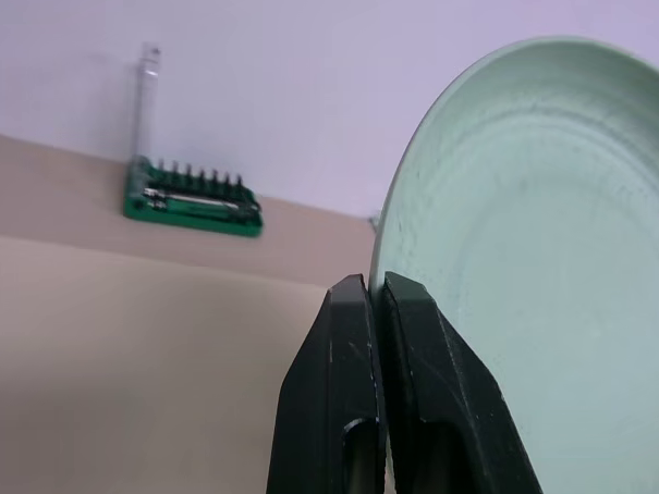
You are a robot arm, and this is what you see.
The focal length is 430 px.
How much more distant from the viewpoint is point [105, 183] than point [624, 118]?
Point [105, 183] sits 32.8 cm further back.
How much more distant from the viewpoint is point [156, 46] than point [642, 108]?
Point [156, 46] sits 31.5 cm further back.
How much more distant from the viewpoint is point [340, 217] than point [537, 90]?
Point [340, 217] sits 51.6 cm further back.
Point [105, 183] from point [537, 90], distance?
Looks like 47.6 cm.
